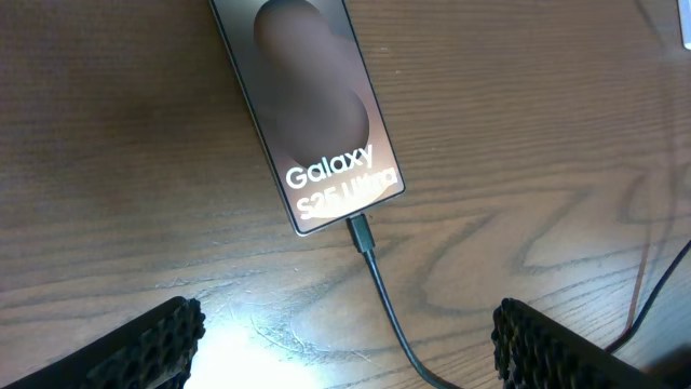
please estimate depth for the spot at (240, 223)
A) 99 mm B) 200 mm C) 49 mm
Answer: B)
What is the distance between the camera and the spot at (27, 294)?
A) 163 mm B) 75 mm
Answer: A)
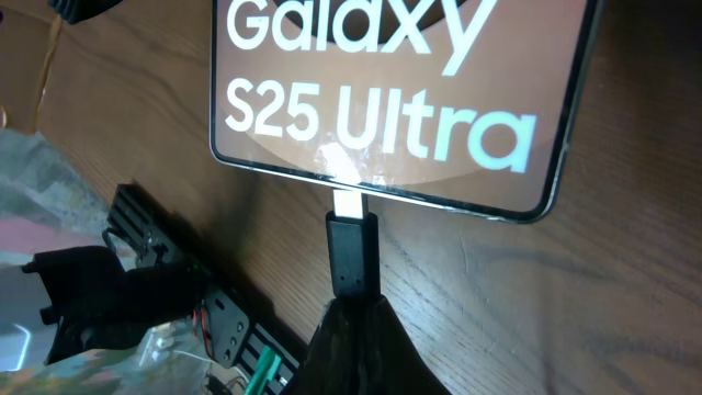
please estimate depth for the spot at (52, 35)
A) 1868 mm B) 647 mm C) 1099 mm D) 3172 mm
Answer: B)
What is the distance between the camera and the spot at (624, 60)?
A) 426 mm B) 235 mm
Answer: B)
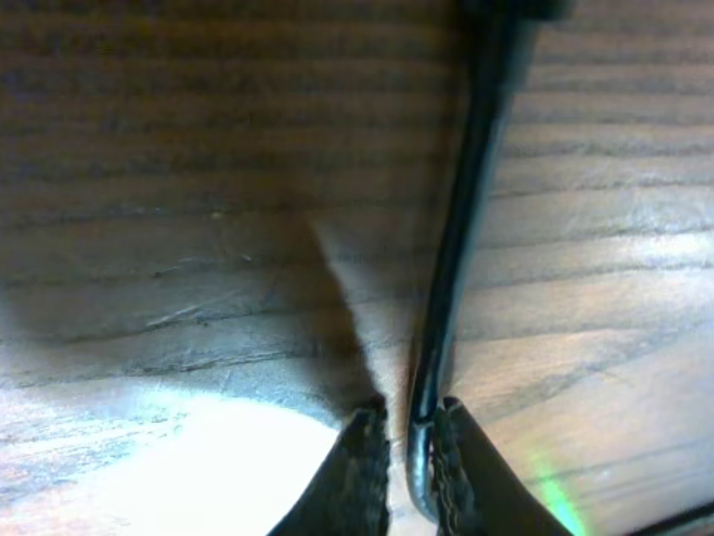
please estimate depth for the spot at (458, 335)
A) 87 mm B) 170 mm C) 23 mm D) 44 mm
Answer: A)
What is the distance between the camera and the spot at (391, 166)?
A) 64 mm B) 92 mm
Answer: A)
